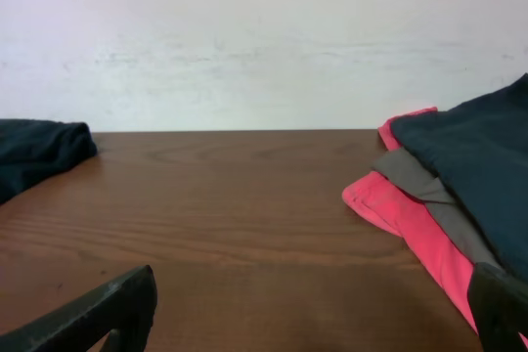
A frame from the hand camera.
Left of the end effector or right of it, where's the grey garment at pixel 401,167?
=> Should be right.
Along the approach vector, what's the offset from the TCP to the navy cloth at pixel 526,160? In cm, please.
=> 25.1 cm ahead.
How far must you still advance to be level with the grey garment? In cm, please.
=> Something like 31.8 cm.
